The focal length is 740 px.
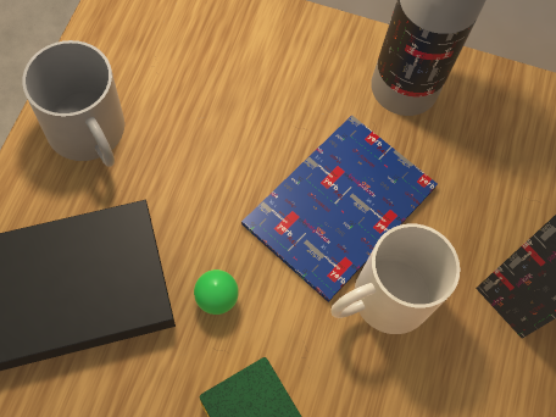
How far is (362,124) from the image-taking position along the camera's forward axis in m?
0.80

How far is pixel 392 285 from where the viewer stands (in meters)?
0.74

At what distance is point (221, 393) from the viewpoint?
65.0 cm

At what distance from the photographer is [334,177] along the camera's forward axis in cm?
77.2

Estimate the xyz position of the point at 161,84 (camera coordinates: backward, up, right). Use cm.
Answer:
(-81.3, 13.8, -12.9)

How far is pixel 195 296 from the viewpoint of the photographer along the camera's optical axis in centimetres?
69.4

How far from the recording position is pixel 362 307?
2.301 feet

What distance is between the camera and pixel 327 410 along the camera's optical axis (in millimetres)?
690

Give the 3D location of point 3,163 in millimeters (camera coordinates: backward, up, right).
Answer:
(-765, 47, -290)

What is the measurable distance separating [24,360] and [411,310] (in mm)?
354

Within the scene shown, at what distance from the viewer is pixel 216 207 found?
0.76 metres

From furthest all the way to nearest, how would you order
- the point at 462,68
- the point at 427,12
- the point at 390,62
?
the point at 462,68, the point at 390,62, the point at 427,12

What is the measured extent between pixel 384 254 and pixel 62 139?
339 millimetres

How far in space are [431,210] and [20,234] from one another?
416 millimetres

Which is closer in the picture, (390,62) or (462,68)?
(390,62)

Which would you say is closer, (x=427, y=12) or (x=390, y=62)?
(x=427, y=12)

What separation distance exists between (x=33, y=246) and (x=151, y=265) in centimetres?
11.6
